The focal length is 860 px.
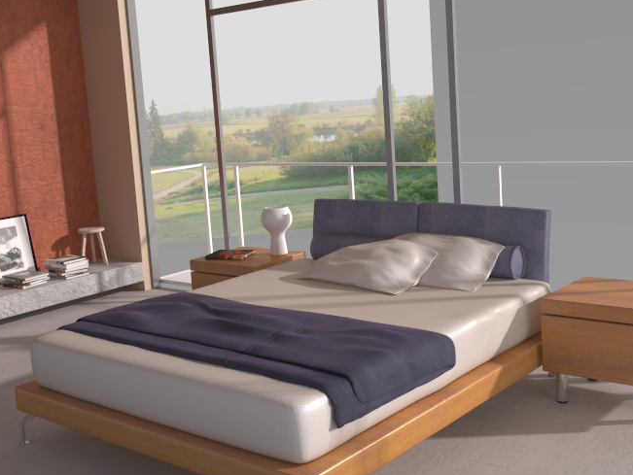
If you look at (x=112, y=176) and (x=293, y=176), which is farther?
(x=293, y=176)

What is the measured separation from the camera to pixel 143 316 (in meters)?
4.46

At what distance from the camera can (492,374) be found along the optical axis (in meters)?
4.23

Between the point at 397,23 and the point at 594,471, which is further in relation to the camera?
the point at 397,23

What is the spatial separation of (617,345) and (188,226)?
21.1m

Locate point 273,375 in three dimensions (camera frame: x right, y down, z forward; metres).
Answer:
(-0.17, 0.56, 3.51)

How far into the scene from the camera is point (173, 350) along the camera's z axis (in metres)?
3.90

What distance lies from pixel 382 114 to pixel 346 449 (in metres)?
22.6

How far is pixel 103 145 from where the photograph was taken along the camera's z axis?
788 cm

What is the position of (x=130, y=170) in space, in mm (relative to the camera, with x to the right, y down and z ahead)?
(-1680, -607, 7697)

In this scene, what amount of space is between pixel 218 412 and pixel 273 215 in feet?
8.91

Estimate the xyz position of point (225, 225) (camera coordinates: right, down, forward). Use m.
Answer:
(-0.77, -0.10, 7.25)

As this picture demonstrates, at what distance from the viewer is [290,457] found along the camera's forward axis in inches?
129

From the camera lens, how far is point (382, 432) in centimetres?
357

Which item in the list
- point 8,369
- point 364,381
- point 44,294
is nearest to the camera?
point 364,381

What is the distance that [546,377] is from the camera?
16.5 ft

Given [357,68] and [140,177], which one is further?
[357,68]

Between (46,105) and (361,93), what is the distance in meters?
18.3

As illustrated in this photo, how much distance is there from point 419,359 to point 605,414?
126 centimetres

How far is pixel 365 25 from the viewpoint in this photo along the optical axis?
983 inches

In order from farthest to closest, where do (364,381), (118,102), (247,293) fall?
(118,102), (247,293), (364,381)

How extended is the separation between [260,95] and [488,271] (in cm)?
2037

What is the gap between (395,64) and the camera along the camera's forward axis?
25.3 metres
